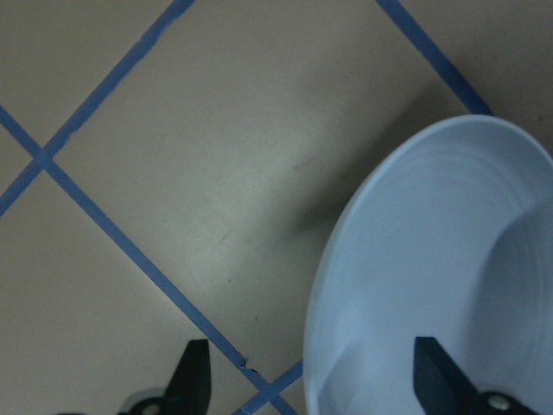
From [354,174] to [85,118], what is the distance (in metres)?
0.180

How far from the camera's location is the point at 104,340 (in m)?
0.292

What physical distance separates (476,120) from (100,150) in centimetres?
22.7

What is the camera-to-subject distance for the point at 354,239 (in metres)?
0.211

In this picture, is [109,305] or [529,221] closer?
[529,221]

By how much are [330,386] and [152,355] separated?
0.146 m

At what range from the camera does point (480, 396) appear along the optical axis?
10.9 centimetres

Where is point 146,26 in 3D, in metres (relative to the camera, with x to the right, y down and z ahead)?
(-0.084, -0.113, 0.249)

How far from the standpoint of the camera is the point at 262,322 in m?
0.278

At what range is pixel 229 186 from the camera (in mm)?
262

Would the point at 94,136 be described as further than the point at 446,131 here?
Yes

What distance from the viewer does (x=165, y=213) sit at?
270 mm

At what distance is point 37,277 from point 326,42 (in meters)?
0.257

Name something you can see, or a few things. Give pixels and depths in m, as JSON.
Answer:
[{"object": "blue plate", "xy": [433, 285], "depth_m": 0.237}]

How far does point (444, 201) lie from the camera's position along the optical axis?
0.734 ft

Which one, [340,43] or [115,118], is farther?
[115,118]

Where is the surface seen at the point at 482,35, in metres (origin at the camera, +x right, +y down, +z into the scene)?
(0.117, -0.100, 0.231)

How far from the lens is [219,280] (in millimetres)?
275
